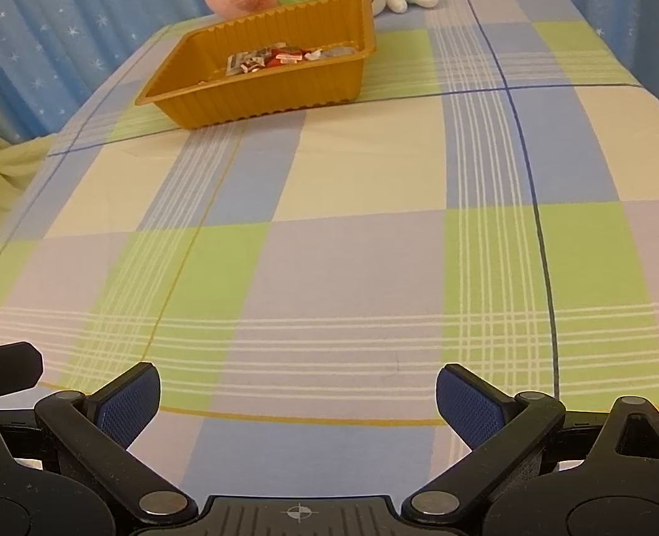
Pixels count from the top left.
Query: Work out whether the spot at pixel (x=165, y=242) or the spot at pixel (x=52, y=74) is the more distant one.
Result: spot at pixel (x=52, y=74)
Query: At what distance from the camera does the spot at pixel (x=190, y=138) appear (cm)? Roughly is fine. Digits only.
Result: 52
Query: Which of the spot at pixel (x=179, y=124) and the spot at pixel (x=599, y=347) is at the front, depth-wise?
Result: spot at pixel (x=599, y=347)
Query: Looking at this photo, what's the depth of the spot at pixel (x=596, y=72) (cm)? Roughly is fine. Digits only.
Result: 43
